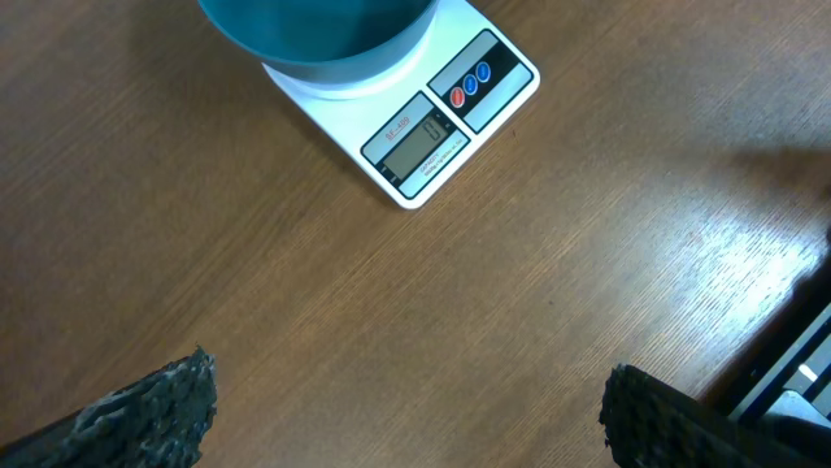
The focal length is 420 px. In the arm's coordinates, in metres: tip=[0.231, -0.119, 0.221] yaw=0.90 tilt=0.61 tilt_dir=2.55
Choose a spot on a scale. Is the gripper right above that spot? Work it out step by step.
Scale: at (410, 118)
Spot straight below the gripper: (432, 324)
Gap right in the picture: about -0.016 m
Gap up in the picture: about 0.157 m
Picture right, in the arm's axes = (cos(yaw), sin(yaw)) = (cos(0.90), sin(0.90)) = (0.622, 0.783)
Picture up, in the arm's axes = (-sin(yaw), cos(yaw)) = (-0.783, 0.622)
Move = gap right * picture right + gap up * picture up = -0.016 * (0.622, 0.783) + 0.157 * (-0.783, 0.622) = (-0.133, 0.085) m
Target = tip + move = (0.231, -0.119) + (-0.133, 0.085) = (0.098, -0.034) m
Length of the move = sqrt((-0.133)^2 + 0.085^2) = 0.158 m
Lined up (within 0.02 m)? 0.158 >= 0.02, so no
